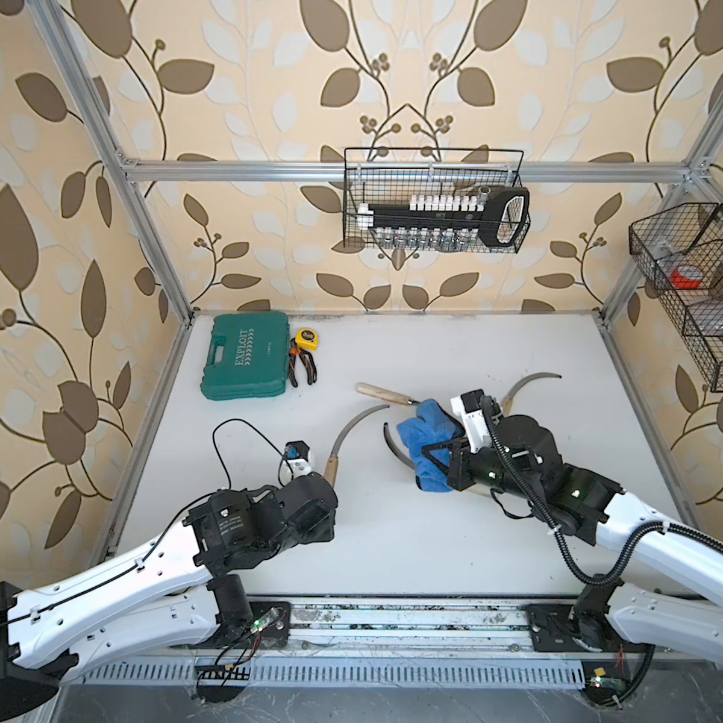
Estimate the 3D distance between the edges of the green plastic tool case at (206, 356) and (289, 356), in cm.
21.2
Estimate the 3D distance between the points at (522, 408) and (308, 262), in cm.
63.9
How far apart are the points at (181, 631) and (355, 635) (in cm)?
29.2
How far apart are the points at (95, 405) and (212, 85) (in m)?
0.660
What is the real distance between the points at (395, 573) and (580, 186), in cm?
90.5
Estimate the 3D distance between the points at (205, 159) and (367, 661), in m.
0.999
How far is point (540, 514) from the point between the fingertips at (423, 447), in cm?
23.8
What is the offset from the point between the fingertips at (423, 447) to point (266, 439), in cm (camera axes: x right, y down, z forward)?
-24.4, -3.1, -9.9
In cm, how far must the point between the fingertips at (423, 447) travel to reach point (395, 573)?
29.6
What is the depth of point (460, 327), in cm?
121.8
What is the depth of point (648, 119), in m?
0.870
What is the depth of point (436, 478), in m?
0.725
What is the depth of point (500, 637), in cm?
74.5
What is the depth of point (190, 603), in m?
0.620
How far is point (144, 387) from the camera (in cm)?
107.8
